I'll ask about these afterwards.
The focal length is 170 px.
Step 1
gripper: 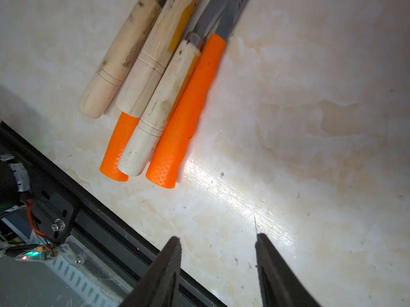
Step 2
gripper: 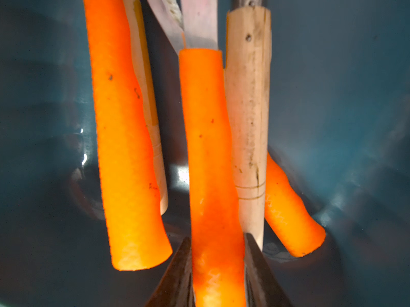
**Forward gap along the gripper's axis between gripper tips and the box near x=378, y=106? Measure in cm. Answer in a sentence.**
That'd be 5.4cm.

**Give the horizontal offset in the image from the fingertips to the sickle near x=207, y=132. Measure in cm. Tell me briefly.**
0.6cm to the left, more or less.

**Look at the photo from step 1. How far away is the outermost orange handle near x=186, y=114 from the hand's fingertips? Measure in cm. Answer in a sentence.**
It measures 11.4cm.

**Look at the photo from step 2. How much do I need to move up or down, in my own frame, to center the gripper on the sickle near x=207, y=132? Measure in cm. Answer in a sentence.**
You need 6.0cm up.

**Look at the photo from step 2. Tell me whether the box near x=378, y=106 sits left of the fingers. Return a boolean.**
false

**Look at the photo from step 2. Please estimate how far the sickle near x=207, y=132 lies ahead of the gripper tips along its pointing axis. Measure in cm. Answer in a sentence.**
I'd say 0.8cm.

